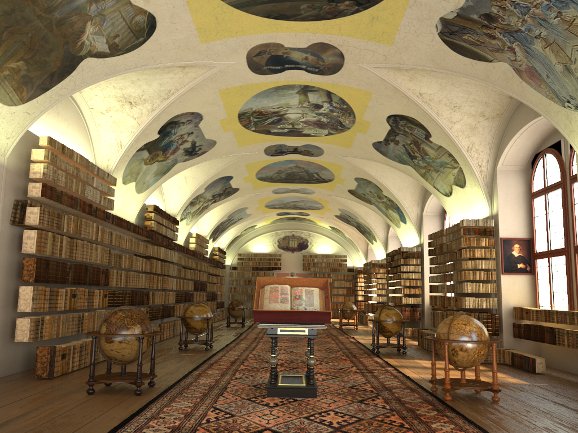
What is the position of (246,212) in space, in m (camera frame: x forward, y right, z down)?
(31.93, -2.72, -0.87)

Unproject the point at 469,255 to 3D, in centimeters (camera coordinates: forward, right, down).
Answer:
(1358, 491, 79)

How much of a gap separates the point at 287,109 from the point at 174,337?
9.68 metres

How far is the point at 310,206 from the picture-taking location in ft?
106

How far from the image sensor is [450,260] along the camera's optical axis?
49.0ft

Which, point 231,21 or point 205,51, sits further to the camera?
point 205,51

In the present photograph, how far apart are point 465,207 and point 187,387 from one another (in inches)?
421

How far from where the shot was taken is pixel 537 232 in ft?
43.8

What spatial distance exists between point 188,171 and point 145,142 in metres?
6.18

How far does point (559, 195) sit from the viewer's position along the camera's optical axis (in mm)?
12288

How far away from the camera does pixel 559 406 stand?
793 cm

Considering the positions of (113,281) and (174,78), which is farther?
(113,281)

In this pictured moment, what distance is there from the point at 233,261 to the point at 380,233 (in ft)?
45.9

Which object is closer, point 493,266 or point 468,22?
point 468,22

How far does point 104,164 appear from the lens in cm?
1413

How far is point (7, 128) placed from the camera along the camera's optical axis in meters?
9.30

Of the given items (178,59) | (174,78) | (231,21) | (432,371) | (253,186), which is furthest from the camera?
(253,186)

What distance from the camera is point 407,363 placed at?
12.8 m

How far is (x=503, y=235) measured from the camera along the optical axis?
44.8ft

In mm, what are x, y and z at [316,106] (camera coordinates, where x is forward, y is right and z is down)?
(15429, 844, -3711)

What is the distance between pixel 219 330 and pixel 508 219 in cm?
1414

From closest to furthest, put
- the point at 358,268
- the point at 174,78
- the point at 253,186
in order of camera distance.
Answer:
the point at 174,78 < the point at 253,186 < the point at 358,268

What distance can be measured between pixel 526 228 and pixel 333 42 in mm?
7258
